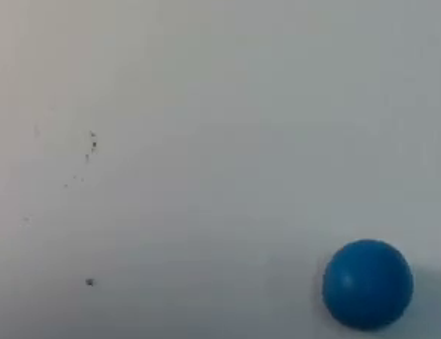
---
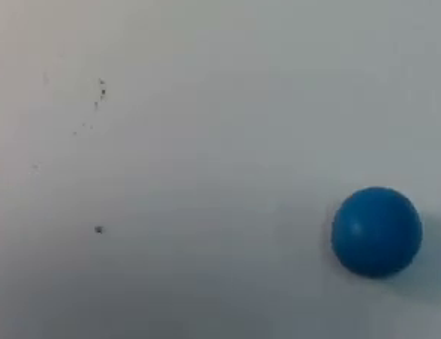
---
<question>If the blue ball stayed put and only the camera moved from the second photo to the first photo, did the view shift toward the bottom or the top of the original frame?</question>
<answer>the top</answer>
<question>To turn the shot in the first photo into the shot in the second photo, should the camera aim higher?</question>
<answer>no</answer>
